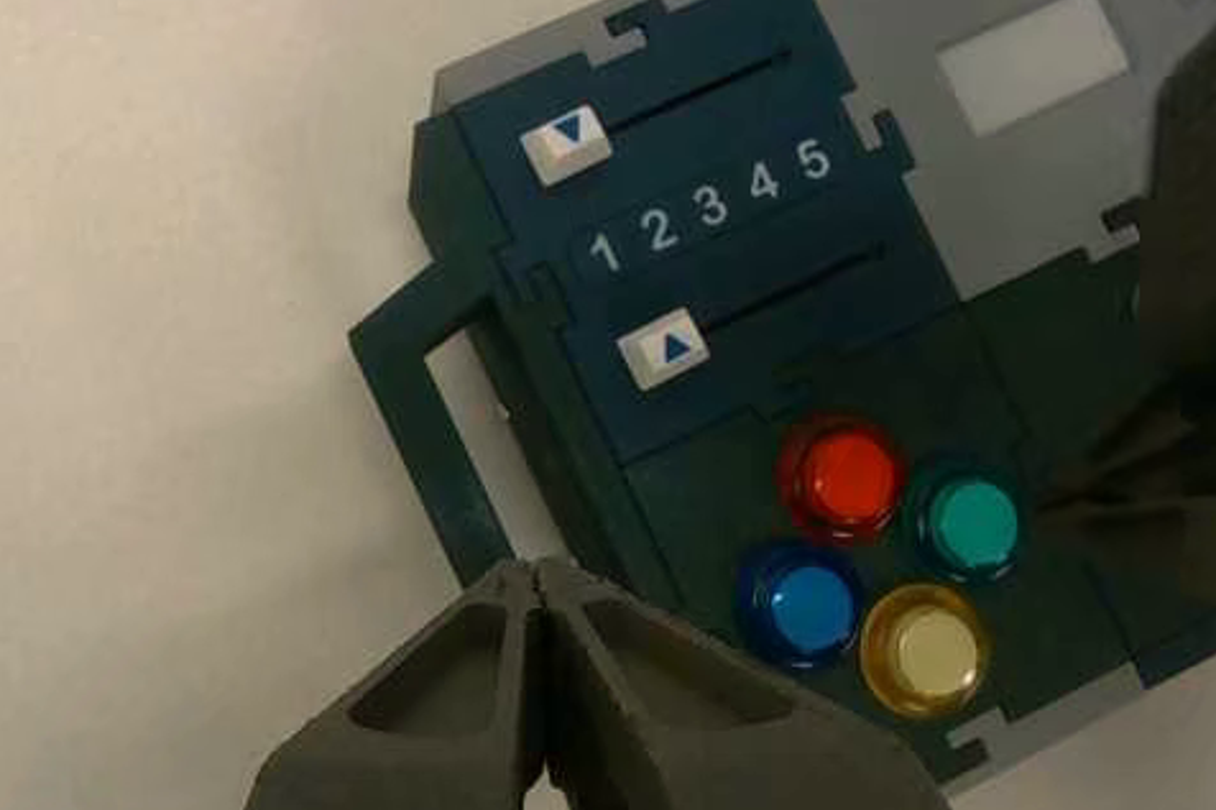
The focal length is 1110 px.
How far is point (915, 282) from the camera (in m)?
0.283
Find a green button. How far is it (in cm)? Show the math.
Location: (972, 519)
Edges: (973, 479), (973, 576)
Span in pixels = 576 - 479 = 97 px
Real span ≈ 2.4 cm
Depth = focal length × real span / span in pixels = 1110 × 2.4 / 97 = 27.5 cm
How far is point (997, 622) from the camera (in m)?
0.277
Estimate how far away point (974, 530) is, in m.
0.270
